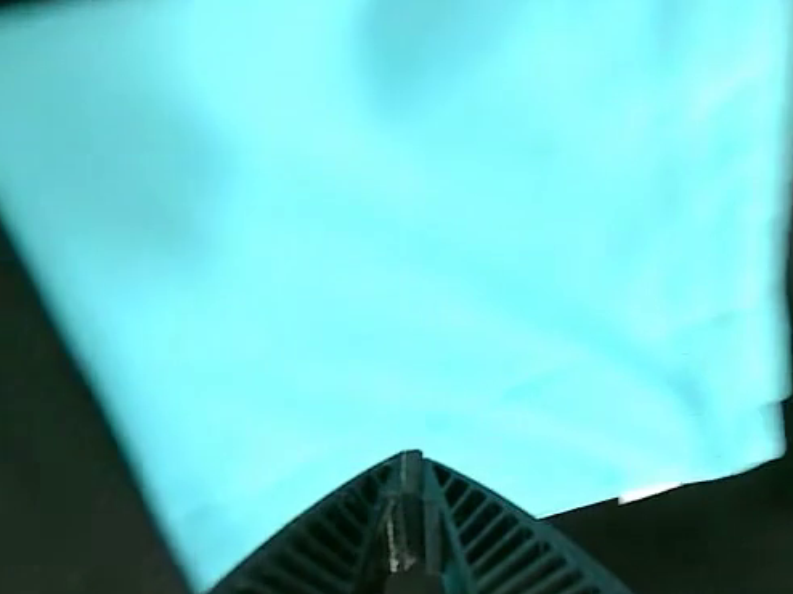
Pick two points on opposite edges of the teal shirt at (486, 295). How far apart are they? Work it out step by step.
Real size ≈ 19.7 cm
Edges: (45, 295), (782, 295)
Apparent size = 782 − 45 = 737 px
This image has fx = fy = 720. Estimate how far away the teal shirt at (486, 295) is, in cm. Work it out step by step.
Distance = focal length × real size ÷ apparent size = 720 × 19.7 ÷ 737 = 19.2 cm
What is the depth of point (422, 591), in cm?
22.2
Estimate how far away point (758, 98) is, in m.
0.18
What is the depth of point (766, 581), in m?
0.23
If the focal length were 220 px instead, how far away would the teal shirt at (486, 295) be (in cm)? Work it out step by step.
Distance = focal length × real size ÷ apparent size = 220 × 19.7 ÷ 737 = 5.9 cm
